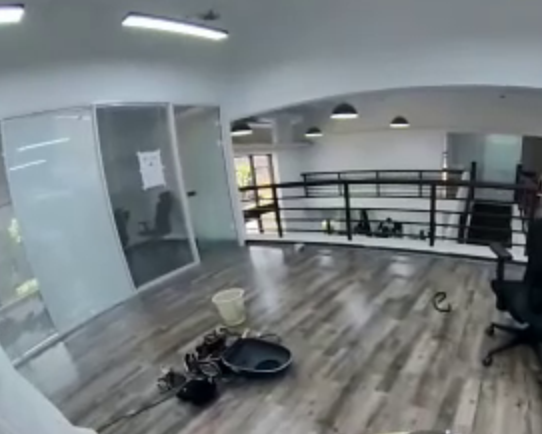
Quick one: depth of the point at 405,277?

299.7 centimeters

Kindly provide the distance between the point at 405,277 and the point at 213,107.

414.7 centimeters

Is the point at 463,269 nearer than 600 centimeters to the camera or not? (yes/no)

yes

